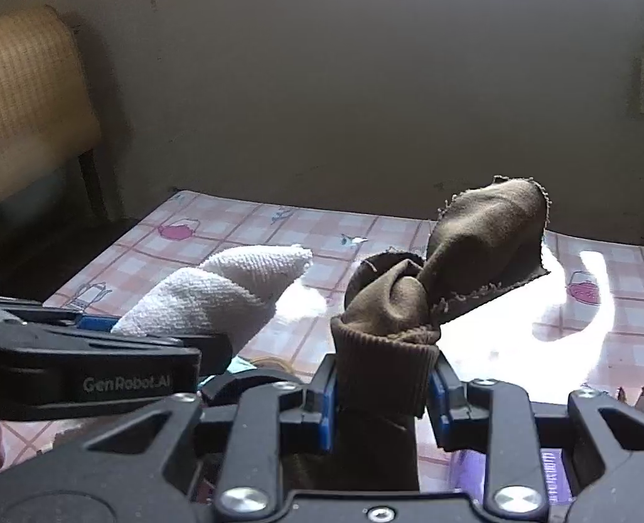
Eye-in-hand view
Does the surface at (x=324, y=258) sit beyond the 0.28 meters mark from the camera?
yes
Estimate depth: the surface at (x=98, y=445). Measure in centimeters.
The depth is 7.3 centimeters.
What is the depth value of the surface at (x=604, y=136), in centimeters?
I'd say 99.3 centimeters.
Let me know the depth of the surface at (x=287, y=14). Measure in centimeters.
105.9 centimeters or so.
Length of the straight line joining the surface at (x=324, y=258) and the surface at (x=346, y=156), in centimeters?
It's about 68.3 centimeters.
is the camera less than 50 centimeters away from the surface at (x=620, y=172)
no
